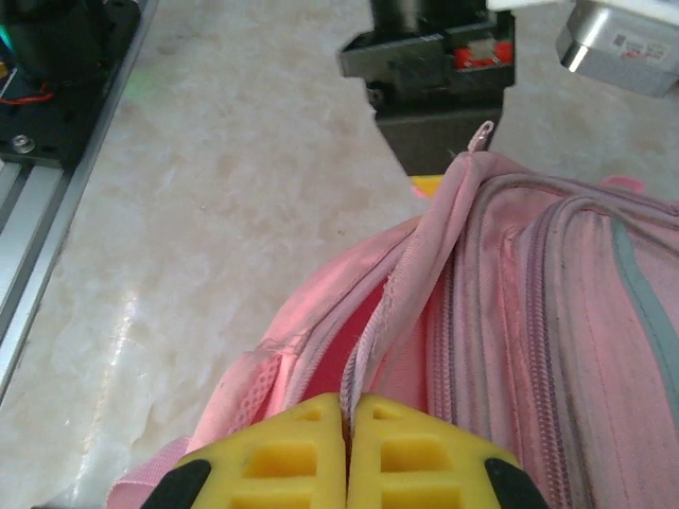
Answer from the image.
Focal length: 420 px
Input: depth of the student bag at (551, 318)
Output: 155 millimetres
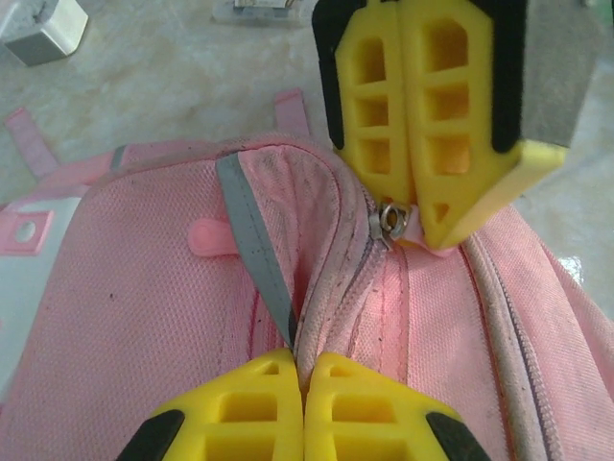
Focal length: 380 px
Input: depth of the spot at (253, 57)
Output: 394 millimetres
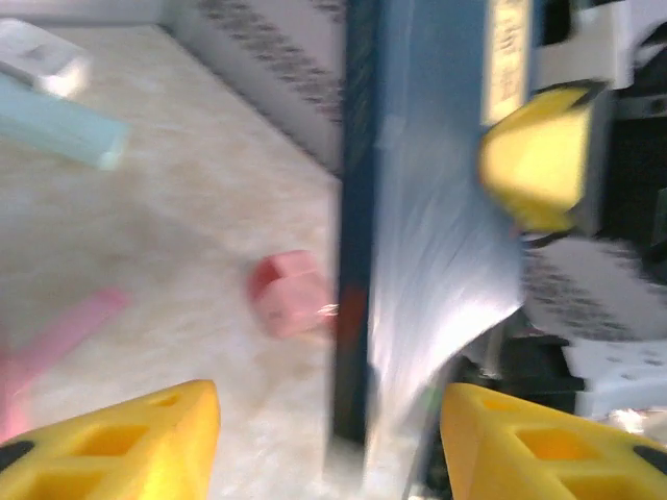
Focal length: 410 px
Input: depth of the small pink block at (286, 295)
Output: 402 millimetres
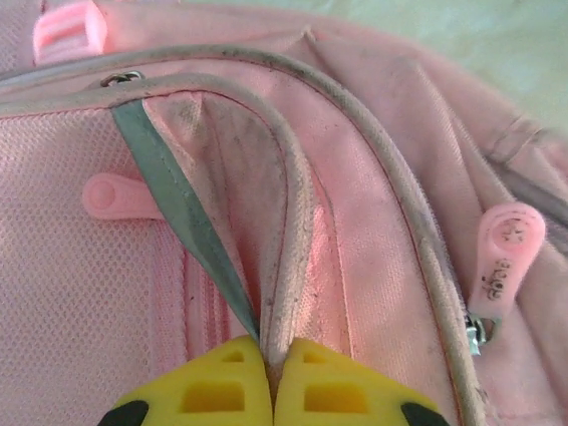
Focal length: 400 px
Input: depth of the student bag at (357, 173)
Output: 113 millimetres
